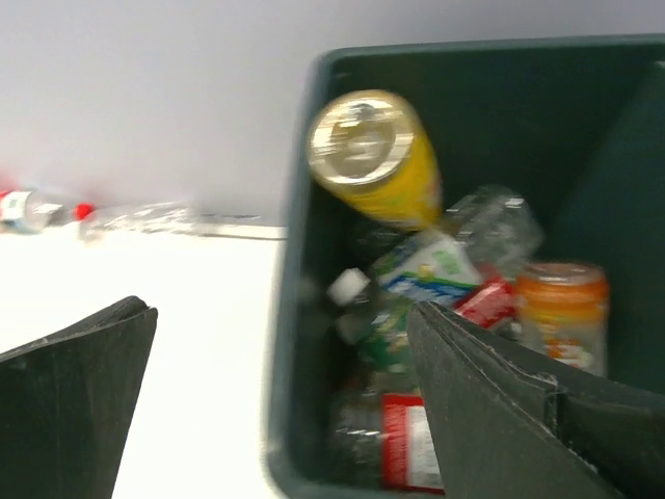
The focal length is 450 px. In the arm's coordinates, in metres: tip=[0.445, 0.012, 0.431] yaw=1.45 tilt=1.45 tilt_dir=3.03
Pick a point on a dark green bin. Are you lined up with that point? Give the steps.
Dark green bin: pixel (582, 120)
Where the gripper would land if lowered straight down: (308, 390)
Gap right in the image ≈ 0.226 m
Gap up in the image ≈ 0.218 m
Image right, in the arm's axes = (cos(yaw), sin(yaw)) = (cos(1.45), sin(1.45)) = (0.121, 0.993)
Image up, in the arm's axes = (-sin(yaw), cos(yaw)) = (-0.993, 0.121)
Move = gap right · image right + gap up · image up = 0.226 · (0.121, 0.993) + 0.218 · (-0.993, 0.121) = (-0.189, 0.251) m
New position = tip + move = (0.445, 0.012) + (-0.189, 0.251) = (0.256, 0.263) m
Length of the move = √((-0.189)² + 0.251²) = 0.314 m
Lined up (within 0.02 m)? 0.314 ≥ 0.02, so no
